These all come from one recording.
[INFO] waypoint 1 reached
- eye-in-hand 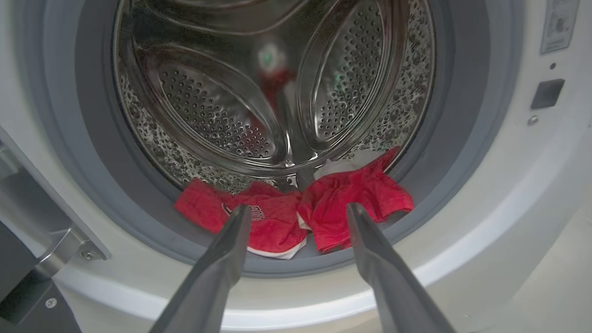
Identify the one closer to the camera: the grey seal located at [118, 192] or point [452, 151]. The grey seal located at [118, 192], it seems.
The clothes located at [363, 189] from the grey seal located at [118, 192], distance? About 22.9 centimetres, straight-line.
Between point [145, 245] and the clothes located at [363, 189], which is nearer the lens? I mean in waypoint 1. Point [145, 245].
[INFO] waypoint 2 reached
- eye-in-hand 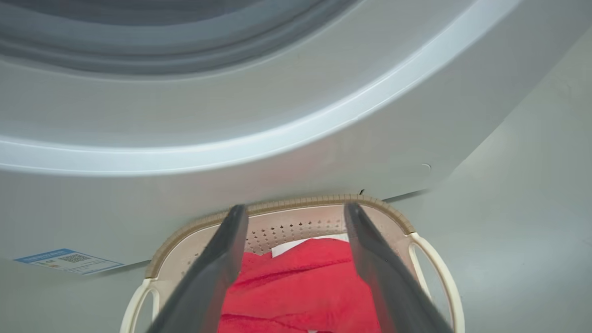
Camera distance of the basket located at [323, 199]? Roughly 24.0 centimetres from the viewpoint.
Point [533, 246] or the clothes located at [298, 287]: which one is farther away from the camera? point [533, 246]
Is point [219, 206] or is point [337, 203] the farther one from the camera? The farther one is point [337, 203].
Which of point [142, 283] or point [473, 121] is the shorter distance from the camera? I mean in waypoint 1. point [473, 121]
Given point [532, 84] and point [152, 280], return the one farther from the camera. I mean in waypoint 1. Point [152, 280] is the more distant one.
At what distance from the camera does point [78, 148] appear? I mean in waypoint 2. Its depth is about 13.1 centimetres.
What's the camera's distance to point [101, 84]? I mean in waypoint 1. Roughly 16.2 centimetres from the viewpoint.
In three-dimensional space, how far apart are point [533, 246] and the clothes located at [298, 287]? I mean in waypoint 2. Straight line: 40.1 centimetres.
